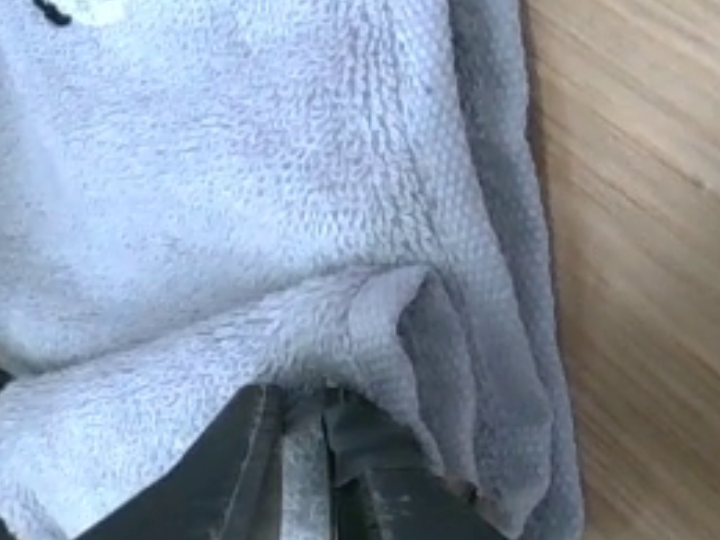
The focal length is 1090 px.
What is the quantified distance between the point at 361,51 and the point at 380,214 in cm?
2.1

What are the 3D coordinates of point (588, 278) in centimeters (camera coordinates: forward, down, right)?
(13.2, 0.1, 2.8)

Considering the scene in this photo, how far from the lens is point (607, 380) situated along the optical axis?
133mm

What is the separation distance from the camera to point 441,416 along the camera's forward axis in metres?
0.137

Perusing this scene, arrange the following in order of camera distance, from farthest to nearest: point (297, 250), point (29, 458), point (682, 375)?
point (29, 458)
point (297, 250)
point (682, 375)

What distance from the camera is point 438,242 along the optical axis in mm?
136

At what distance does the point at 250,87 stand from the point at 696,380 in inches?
2.78

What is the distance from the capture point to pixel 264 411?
137mm

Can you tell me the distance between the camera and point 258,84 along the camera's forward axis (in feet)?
0.491

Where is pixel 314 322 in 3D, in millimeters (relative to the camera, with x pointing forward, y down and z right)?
(142, 7, -6)

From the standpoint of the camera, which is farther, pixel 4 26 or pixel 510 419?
pixel 4 26

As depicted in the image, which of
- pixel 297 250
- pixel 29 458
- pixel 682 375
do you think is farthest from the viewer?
pixel 29 458

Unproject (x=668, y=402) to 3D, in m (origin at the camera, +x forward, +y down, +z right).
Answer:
(0.128, 0.016, 0.036)

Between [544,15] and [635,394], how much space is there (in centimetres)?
4.6

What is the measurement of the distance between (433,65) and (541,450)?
50mm

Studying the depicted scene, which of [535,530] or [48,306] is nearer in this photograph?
[535,530]

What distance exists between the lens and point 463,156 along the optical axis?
0.133m

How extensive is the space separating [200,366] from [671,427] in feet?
0.220

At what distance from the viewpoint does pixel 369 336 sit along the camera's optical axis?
13.4 cm

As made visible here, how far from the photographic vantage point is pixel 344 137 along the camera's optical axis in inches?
5.52

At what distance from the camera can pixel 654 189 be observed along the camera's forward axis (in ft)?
0.406

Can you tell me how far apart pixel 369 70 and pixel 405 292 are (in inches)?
1.11

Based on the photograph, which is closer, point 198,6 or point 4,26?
point 198,6
